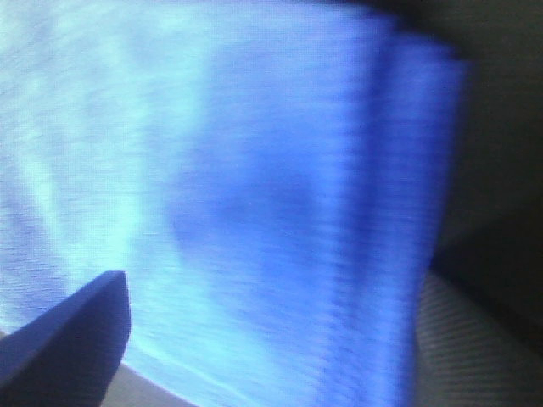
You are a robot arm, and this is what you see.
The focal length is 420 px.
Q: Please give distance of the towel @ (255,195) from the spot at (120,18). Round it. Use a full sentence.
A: The spot at (120,18) lies at a distance from the towel @ (255,195) of about 6 cm.
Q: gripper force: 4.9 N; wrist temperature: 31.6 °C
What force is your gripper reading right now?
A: 4.9 N
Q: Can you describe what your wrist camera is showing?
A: I see a blurry close-up of a piece of blue fabric with a folded or hemmed edge, next to a dark area, with dark gripper tips at the lower corners.
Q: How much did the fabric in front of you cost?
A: I can't tell its price from the picture.
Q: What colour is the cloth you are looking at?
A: It is blue, looking paler towards the left.
